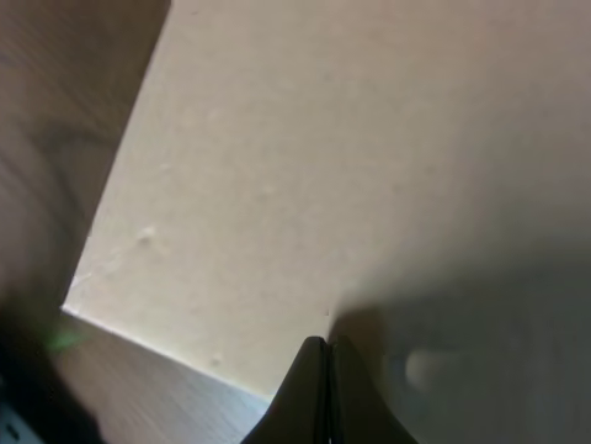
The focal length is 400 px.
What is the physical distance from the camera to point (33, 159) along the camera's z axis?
0.331m

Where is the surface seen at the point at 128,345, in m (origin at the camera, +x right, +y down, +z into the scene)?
(-0.119, 0.089, 0.297)

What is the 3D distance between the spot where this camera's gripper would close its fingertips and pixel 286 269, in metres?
0.025

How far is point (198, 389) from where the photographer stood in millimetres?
272

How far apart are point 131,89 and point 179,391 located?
0.695 feet

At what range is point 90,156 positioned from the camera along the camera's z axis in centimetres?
30.6

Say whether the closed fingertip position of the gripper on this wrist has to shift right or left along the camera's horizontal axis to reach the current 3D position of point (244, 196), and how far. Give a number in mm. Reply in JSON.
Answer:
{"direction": "left", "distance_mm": 20}

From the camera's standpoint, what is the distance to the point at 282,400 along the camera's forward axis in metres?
0.066

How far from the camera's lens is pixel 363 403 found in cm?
6.5

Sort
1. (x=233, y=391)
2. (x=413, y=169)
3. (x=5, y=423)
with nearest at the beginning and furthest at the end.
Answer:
(x=413, y=169)
(x=233, y=391)
(x=5, y=423)

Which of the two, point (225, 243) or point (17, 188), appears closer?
point (225, 243)

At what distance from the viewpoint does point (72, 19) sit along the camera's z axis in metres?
0.309

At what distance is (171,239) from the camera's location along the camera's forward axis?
4.41 inches

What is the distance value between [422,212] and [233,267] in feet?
0.162

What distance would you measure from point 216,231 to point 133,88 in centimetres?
22.2

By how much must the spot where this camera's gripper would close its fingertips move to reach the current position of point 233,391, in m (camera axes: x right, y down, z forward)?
(-0.047, 0.075, 0.167)

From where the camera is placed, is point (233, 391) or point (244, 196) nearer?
point (244, 196)

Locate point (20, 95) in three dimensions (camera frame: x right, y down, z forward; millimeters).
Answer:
(-220, -101, 335)

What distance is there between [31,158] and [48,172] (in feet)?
0.073

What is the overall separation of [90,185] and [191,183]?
23.1 cm

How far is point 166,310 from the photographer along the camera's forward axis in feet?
0.358

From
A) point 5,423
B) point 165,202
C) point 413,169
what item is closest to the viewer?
point 413,169

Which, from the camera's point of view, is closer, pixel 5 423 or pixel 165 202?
pixel 165 202

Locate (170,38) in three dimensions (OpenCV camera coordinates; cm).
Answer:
(-3.7, -5.4, 12.1)

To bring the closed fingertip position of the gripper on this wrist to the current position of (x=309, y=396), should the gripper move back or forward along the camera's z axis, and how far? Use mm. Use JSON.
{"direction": "back", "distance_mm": 28}

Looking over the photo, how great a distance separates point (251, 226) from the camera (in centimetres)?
10.4
